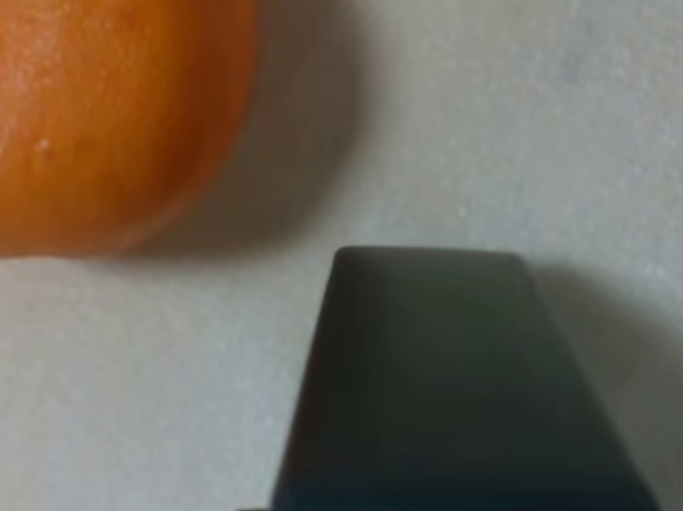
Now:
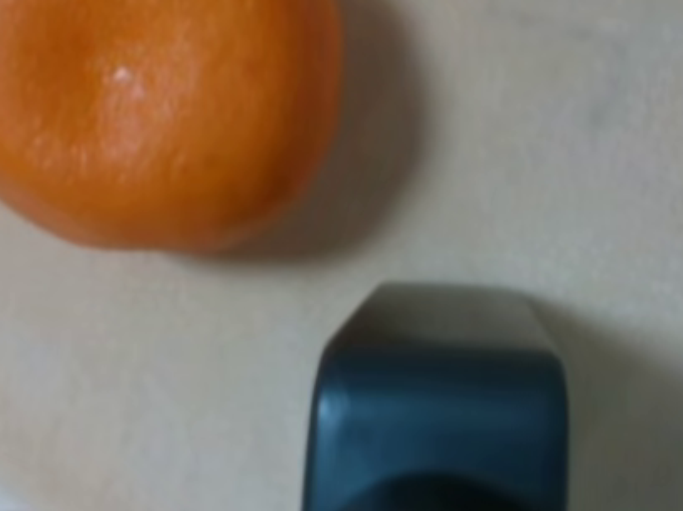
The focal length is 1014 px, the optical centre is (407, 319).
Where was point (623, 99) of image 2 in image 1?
[603, 47]
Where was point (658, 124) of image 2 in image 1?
[646, 75]
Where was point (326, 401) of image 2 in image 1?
moved
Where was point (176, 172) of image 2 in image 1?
[40, 160]
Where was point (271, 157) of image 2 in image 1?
[164, 136]
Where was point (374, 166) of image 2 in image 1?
[308, 139]
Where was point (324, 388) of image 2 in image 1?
moved
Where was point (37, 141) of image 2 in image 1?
out of view
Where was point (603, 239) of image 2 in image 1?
[585, 216]
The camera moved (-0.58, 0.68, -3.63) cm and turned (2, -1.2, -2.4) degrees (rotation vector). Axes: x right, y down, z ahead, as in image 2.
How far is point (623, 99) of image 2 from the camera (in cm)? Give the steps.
In image 1: (603, 47)
Lens distortion: small
Without the rotation = (603, 47) rotated by (-2, 1.2, 2.4) degrees = (634, 92)
Shift in x = 634 − 623 = 11 px
Pixels from centre = 634 − 407 = 227 px
Depth = (focal length × move right − pixels from centre × move ahead) ÷ shift = (1014 × (-0.58) − 227 × (-3.63)) ÷ 11 = (-588.12 − (-824.01)) ÷ 11 = 235.89 ÷ 11 = 21.4 cm
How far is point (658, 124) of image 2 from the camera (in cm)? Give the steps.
In image 1: (646, 75)
Lens distortion: small
Without the rotation = (646, 75) rotated by (-2, 1.2, 2.4) degrees = (676, 122)
Shift in x = 676 − 658 = 18 px
Pixels from centre = 676 − 407 = 269 px
Depth = (focal length × move right − pixels from centre × move ahead) ÷ shift = (1014 × (-0.58) − 269 × (-3.63)) ÷ 18 = (-588.12 − (-976.47)) ÷ 18 = 388.35 ÷ 18 = 21.6 cm
